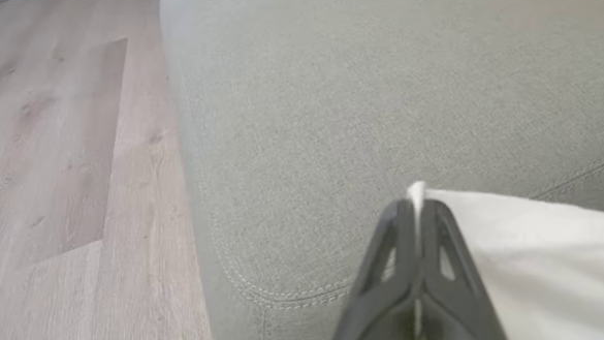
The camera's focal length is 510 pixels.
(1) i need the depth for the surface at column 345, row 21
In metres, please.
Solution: Around 0.629 m
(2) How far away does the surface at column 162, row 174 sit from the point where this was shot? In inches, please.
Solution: Around 47.2 in
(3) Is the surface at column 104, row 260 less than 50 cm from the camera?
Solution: Nope
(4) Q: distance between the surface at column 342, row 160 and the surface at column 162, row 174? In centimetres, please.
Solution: Around 84.6 cm
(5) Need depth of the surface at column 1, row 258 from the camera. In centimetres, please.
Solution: Around 111.2 cm
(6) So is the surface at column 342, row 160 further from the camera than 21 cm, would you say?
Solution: Yep
